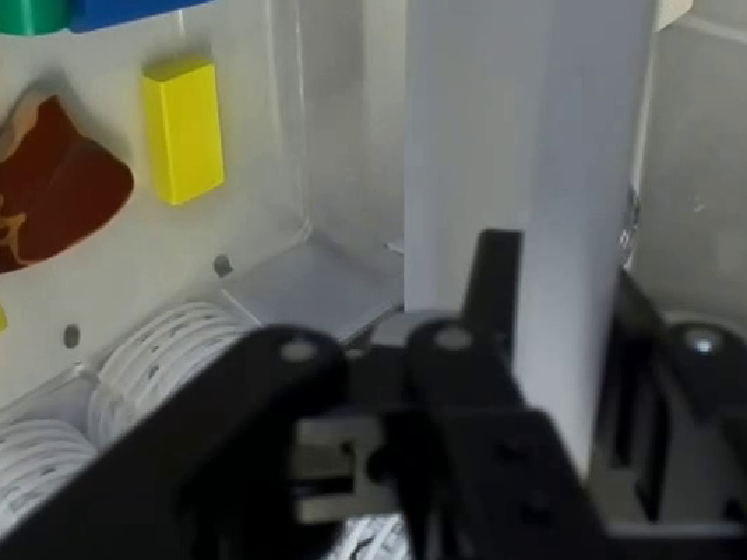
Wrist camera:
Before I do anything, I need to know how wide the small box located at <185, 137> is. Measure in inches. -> roughly 1.3 in
